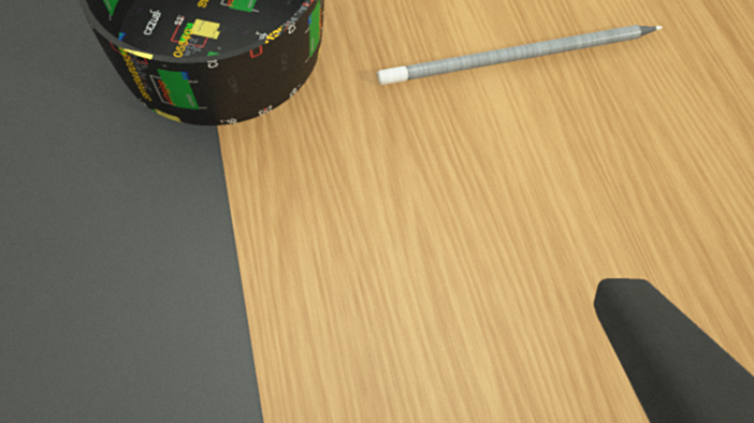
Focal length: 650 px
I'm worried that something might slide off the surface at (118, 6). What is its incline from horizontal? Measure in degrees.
85 degrees
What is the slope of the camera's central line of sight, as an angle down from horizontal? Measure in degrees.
65 degrees
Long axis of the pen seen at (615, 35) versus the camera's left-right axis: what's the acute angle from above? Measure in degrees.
14 degrees
